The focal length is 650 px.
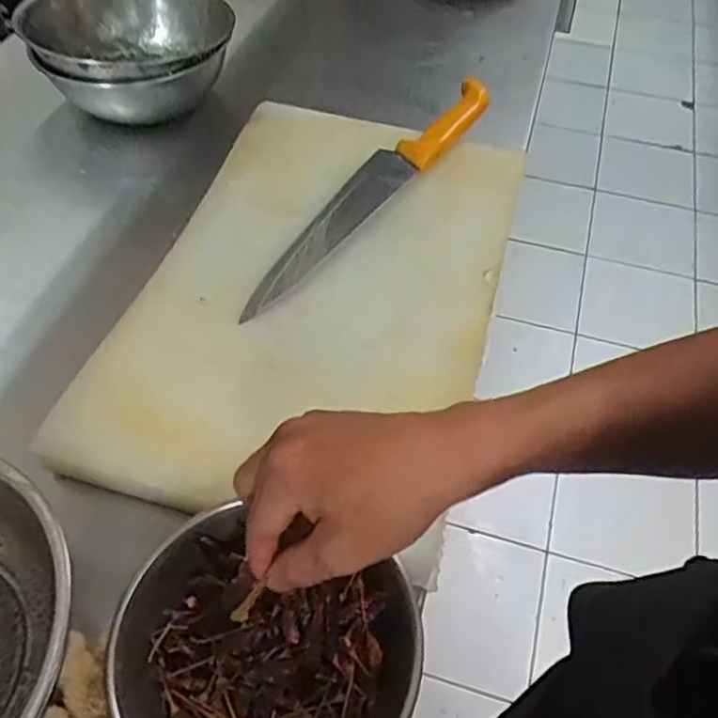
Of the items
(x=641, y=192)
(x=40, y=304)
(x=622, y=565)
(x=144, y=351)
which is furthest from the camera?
(x=641, y=192)

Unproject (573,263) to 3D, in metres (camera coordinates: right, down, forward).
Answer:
(0.629, -0.280, 1.907)

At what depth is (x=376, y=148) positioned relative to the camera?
67.9 cm

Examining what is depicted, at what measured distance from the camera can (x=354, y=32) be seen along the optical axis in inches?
37.09

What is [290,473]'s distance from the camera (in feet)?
0.999

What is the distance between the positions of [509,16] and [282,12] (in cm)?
36.9

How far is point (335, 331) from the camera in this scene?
55.5cm

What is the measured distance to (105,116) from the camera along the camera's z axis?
0.730 meters

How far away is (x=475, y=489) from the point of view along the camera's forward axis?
309 mm

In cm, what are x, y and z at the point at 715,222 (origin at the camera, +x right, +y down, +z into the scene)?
(113.1, -43.4, 206.3)

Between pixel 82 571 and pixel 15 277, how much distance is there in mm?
300

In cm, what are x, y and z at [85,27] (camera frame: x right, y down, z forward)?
(-32.3, -39.2, 76.9)

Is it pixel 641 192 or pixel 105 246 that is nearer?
pixel 105 246

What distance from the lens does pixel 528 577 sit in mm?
1309

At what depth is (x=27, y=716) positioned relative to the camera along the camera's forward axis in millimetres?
330

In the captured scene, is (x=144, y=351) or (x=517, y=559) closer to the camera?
(x=144, y=351)

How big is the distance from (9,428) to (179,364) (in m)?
0.157

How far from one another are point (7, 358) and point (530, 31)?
727mm

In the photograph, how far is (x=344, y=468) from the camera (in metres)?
0.308

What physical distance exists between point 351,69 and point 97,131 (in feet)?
1.287

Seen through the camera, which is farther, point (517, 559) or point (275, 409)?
point (517, 559)

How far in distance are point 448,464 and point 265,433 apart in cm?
21.0

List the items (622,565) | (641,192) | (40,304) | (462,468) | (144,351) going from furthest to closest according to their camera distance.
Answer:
1. (641,192)
2. (622,565)
3. (40,304)
4. (144,351)
5. (462,468)
